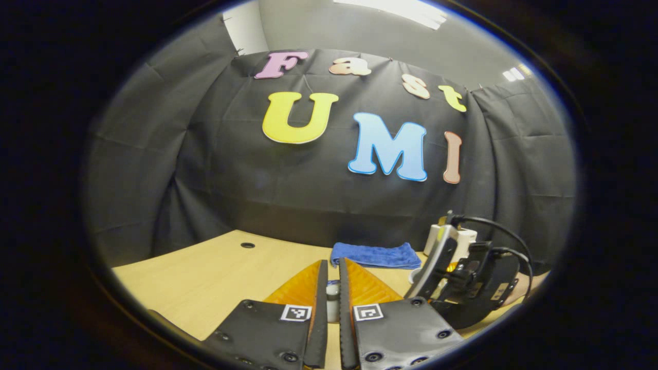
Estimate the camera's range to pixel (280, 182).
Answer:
Approx. 0.714 m.
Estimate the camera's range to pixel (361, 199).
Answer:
Approx. 0.699 m.
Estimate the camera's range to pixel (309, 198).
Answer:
Approx. 0.710 m.
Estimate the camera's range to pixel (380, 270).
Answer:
Approx. 0.512 m.
